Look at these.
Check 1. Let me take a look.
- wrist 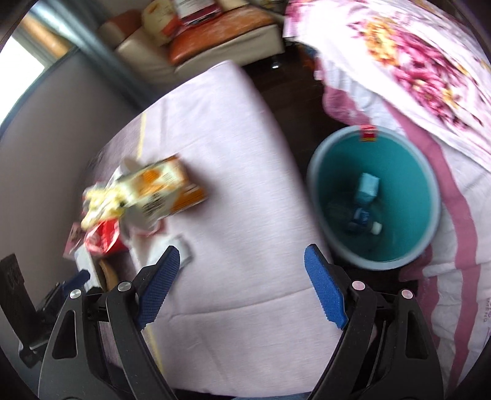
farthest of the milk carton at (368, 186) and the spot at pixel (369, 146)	The milk carton at (368, 186).
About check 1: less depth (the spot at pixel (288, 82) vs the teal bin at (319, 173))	The teal bin at (319, 173).
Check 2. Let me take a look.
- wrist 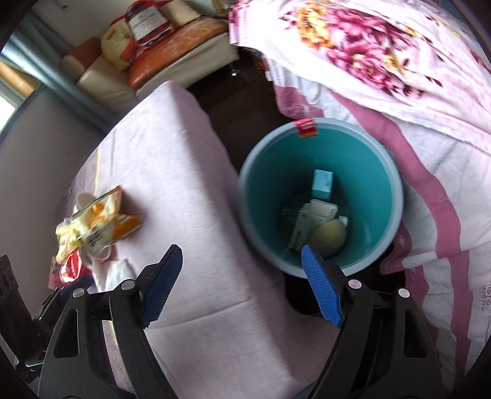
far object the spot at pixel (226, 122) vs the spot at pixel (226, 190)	The spot at pixel (226, 122).
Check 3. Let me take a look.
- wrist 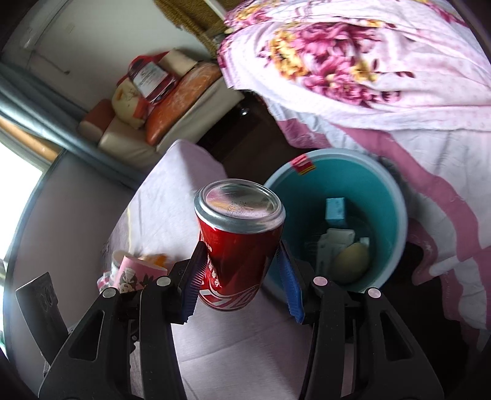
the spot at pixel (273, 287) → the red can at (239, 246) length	0.174m.
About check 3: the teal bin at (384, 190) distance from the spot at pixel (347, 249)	0.171m.
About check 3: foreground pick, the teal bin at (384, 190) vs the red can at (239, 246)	The red can.
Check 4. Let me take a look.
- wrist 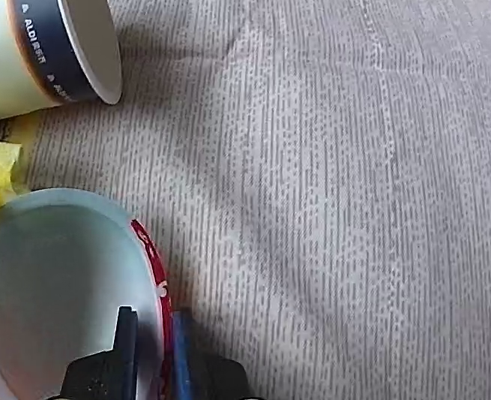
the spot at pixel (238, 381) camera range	0.092m.
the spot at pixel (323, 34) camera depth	0.171m.
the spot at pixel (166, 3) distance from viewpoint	0.176m.
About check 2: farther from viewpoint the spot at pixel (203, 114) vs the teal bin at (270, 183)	The spot at pixel (203, 114).
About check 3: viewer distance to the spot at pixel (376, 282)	0.161m.
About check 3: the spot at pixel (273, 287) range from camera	0.236m.
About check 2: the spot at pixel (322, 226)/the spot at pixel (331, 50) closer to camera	The spot at pixel (331, 50).
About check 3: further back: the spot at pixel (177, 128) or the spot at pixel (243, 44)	The spot at pixel (177, 128).
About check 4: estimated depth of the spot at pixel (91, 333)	0.115m.
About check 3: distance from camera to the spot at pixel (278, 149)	0.999m.
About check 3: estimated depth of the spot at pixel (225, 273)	0.110m.
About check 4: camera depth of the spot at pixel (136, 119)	0.153m.
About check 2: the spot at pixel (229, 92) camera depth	1.076m.
